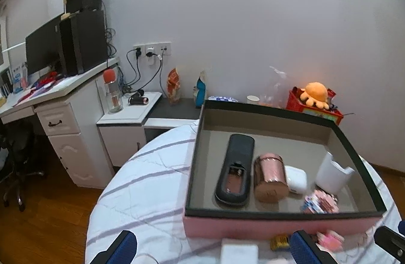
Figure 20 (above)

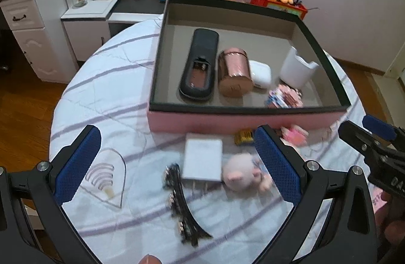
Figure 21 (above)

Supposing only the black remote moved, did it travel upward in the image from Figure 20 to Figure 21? yes
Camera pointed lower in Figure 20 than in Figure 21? no
